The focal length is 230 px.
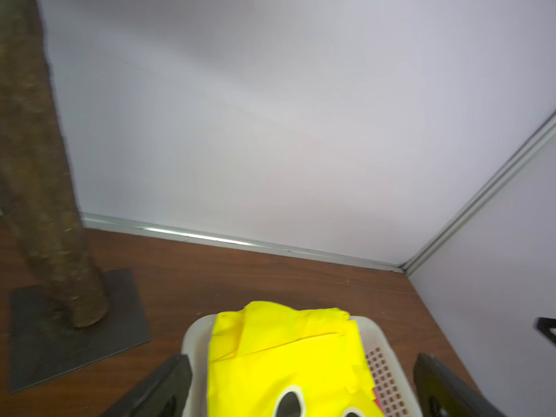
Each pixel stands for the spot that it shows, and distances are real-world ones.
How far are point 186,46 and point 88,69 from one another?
142mm

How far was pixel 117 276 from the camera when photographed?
0.42m

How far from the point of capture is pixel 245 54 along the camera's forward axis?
0.38 meters

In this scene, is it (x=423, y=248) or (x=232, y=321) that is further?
(x=423, y=248)

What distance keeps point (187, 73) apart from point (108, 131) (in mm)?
167

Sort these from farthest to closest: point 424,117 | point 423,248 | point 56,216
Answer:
point 423,248 > point 424,117 > point 56,216

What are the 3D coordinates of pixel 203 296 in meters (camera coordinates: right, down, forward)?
(-0.142, 0.162, 0.463)

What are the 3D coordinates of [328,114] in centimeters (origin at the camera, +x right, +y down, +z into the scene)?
(9.8, -16.7, 44.9)

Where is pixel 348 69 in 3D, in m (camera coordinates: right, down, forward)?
(0.123, -0.223, 0.404)

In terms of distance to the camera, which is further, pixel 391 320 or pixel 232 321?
pixel 391 320

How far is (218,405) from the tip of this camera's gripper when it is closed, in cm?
25.3

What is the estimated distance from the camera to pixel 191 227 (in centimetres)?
57.9

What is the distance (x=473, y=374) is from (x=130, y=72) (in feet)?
3.24

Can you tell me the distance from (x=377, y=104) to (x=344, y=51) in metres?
0.12

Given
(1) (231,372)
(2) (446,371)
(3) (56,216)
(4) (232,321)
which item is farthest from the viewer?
(4) (232,321)

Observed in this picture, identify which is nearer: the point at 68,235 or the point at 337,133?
the point at 68,235

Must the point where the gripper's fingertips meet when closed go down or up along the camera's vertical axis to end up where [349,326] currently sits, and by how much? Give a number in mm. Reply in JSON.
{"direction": "down", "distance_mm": 133}

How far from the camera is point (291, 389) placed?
298mm

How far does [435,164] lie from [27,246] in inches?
28.47

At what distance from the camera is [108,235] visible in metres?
0.49

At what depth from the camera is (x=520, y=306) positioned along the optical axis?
1.704 feet

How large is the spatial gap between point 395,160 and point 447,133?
12.3cm

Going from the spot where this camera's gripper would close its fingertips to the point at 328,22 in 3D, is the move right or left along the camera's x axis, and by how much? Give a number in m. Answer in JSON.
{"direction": "right", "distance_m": 0.070}

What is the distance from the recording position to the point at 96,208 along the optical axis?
51.3 cm

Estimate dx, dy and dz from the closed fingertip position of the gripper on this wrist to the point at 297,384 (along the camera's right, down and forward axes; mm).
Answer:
(18, 169, 213)

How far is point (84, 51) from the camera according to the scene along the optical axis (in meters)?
0.36

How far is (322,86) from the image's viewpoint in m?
0.42
